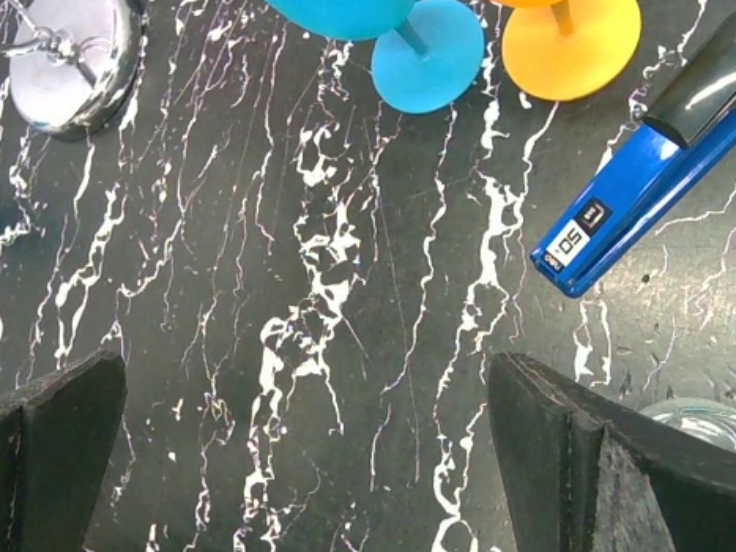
**Tell me how far into the scene the point at (555,54) sits, measured from the camera.
[a] 358 mm
[b] 190 mm
[c] 101 mm
[d] 672 mm**
a

**Does the camera see the point at (377,251) from a shorter distance than the point at (669,473)?
[a] Yes
[b] No**
b

**I'm trying to tell which is farther from the camera, the point at (590,336) or the point at (120,149).
[a] the point at (120,149)
[b] the point at (590,336)**
a

**Range to the point at (501,306)?
[a] 85 mm
[b] 174 mm
[c] 729 mm
[d] 356 mm**
d

**Tell me the distance from the viewpoint to the point at (472,396).
[a] 717 mm
[b] 356 mm**
b

**How far is it from the point at (120,149) over to the point at (555,54)?
[a] 204 mm
[b] 342 mm**
b

